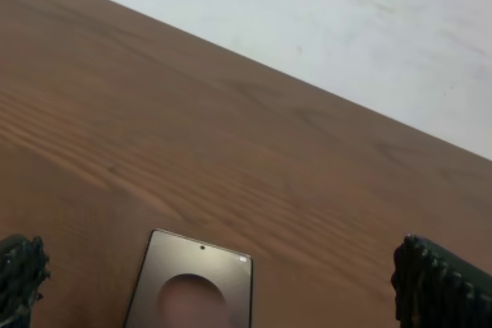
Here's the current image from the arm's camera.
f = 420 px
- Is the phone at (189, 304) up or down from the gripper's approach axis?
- Move down.
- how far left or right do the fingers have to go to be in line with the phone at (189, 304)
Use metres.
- I'd say 0.019 metres left.
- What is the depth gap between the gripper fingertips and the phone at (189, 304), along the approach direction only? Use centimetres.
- The phone at (189, 304) is 11.1 centimetres ahead.
